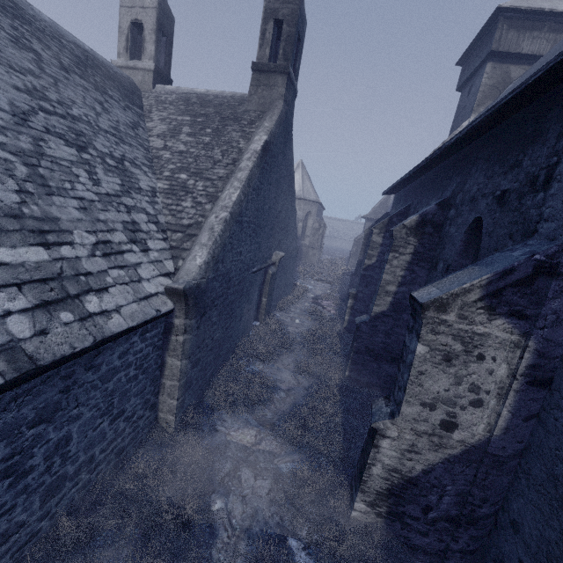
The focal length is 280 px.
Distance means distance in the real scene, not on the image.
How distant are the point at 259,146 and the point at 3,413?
7.77 m

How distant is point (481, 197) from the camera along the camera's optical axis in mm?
5430

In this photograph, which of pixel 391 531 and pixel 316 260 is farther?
pixel 316 260

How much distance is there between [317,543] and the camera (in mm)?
3904

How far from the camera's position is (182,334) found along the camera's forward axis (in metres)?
5.23

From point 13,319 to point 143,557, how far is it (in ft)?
11.0

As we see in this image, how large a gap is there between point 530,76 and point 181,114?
952 centimetres

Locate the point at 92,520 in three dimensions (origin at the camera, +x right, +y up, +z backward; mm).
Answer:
(-2591, -3279, -3865)

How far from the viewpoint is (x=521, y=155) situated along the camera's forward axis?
4.43 meters

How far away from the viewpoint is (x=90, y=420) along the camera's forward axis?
3906 millimetres

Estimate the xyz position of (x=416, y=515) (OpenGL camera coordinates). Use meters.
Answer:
(1.99, -3.45, -4.14)

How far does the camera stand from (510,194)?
4477mm

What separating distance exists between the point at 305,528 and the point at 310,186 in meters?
32.8

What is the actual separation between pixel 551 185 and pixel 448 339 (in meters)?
2.39

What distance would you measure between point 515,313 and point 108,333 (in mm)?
5105

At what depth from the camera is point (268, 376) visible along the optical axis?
28.5ft

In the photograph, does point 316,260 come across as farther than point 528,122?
Yes

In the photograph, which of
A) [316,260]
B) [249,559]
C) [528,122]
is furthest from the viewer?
[316,260]

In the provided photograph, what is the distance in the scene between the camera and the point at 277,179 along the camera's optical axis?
1079 cm

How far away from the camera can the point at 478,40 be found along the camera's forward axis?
47.3 feet

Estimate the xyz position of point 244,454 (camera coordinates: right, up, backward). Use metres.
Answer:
(-0.73, -3.45, -5.62)

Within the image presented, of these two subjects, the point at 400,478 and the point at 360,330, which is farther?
the point at 360,330

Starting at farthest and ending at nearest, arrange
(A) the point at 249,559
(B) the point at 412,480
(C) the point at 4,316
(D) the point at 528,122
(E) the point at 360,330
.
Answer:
1. (E) the point at 360,330
2. (D) the point at 528,122
3. (B) the point at 412,480
4. (A) the point at 249,559
5. (C) the point at 4,316
